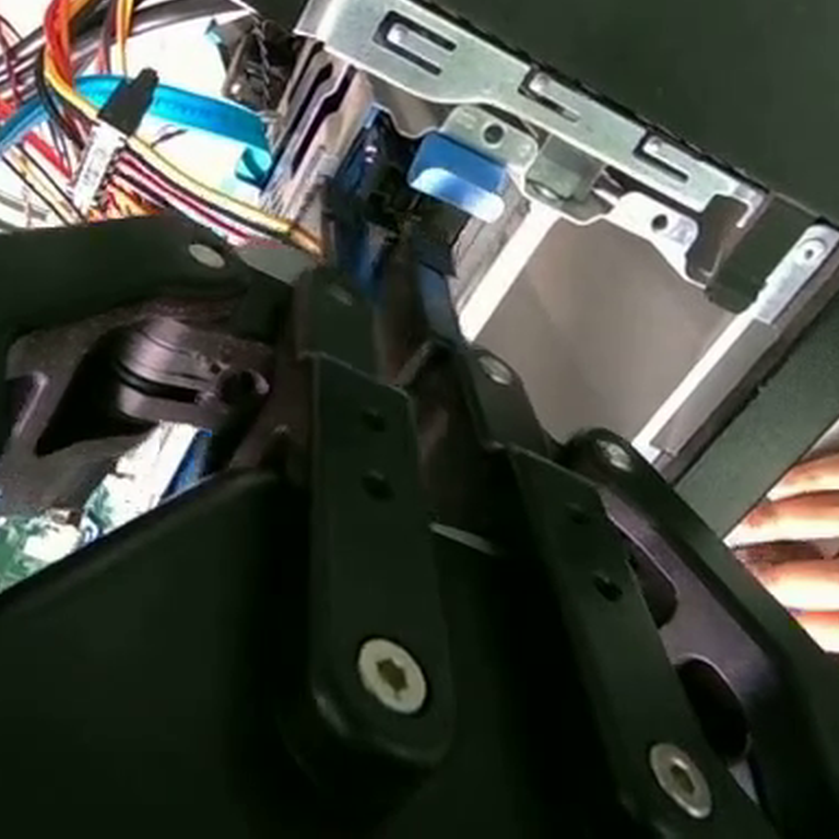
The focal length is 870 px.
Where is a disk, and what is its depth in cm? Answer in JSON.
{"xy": [457, 184], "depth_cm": 14.6}
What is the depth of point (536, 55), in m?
0.125
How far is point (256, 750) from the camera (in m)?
0.062
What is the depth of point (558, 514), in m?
0.091
